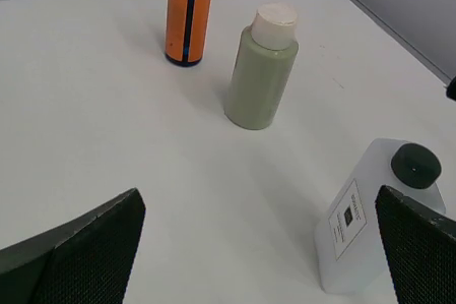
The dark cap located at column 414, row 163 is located 188 millimeters from the end effector's fingertips.
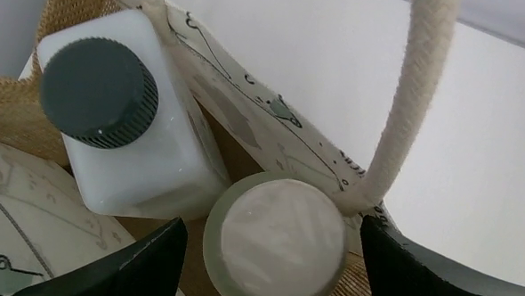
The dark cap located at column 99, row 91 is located 82 millimeters from the end effector's fingertips.
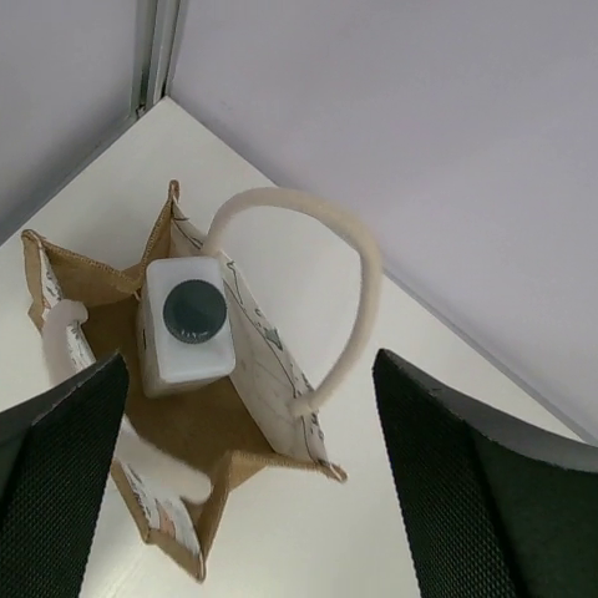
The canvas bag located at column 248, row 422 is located 305 millimeters from the end effector's fingertips.
